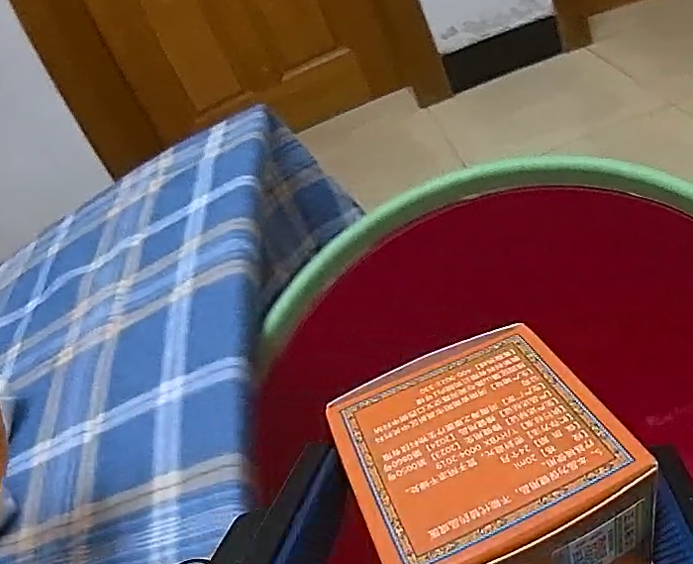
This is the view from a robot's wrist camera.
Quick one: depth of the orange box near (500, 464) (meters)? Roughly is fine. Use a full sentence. The distance between the lens and the orange box near (500, 464) is 0.09m.
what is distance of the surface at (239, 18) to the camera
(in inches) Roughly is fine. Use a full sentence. The estimated depth of the surface at (239, 18) from the camera is 66in.
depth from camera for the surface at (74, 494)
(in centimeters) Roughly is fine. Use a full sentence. The z-distance from the camera to the surface at (74, 494) is 23cm.
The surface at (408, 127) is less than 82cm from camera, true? Nope
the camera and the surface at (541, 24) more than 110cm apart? Yep
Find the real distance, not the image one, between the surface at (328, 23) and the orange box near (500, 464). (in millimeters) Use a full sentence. The segment joining the surface at (328, 23) and the orange box near (500, 464) has a length of 1798mm.
